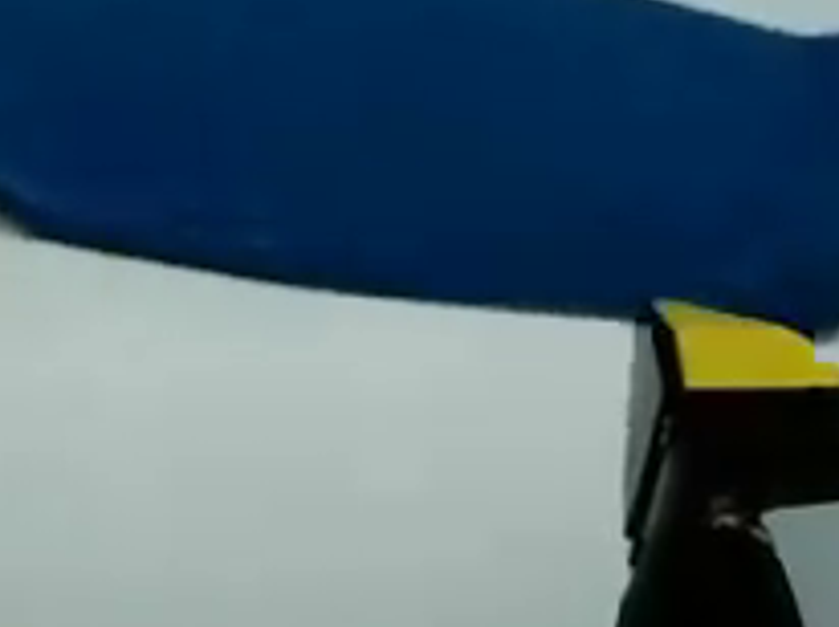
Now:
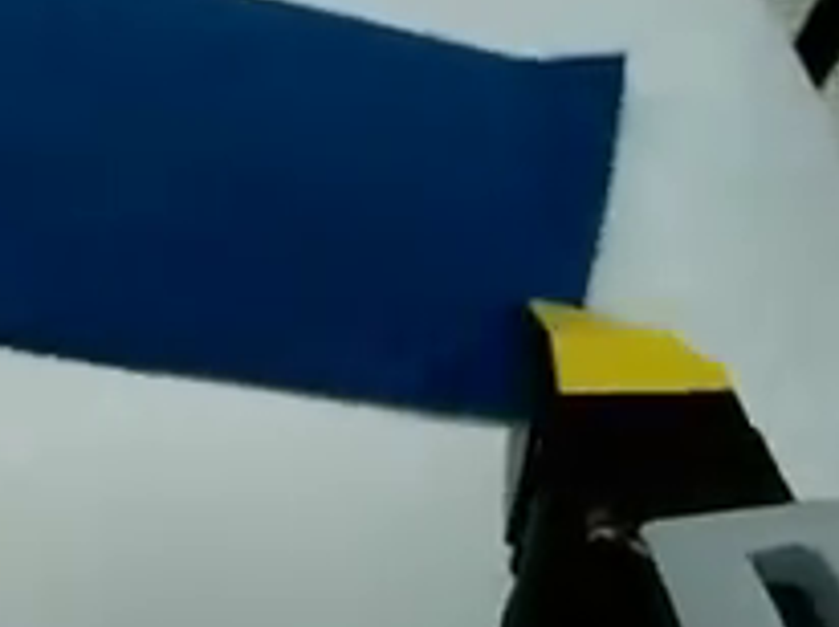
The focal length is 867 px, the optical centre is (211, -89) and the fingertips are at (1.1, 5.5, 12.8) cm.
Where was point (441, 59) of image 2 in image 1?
[719, 34]
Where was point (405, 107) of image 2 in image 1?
[697, 77]
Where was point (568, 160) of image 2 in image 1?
out of view
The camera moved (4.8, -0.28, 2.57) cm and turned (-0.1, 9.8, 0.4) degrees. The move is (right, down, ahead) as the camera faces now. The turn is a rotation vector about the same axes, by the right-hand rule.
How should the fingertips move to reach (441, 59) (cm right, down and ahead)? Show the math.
Same point in image 1: (719, 34)
Lens distortion: too large to triangulate
Depth ~ 20.3 cm
Right of the camera ~ 5.6 cm
Down from the camera ~ 3.6 cm
From the fingertips = (right, down, depth) - fingertips = (5.6, 3.6, 20.3) - (1.1, 5.5, 12.8) = (4.5, -1.9, 7.5) cm
Between the fingers? no
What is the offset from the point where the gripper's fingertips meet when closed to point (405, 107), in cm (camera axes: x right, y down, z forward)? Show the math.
Same point in image 1: (697, 77)
Lens distortion: too large to triangulate
Depth ~ 19.3 cm
Right of the camera ~ 4.5 cm
Down from the camera ~ 4.5 cm
From the fingertips = (right, down, depth) - fingertips = (4.5, 4.5, 19.3) - (1.1, 5.5, 12.8) = (3.4, -1.0, 6.5) cm
Between the fingers? no
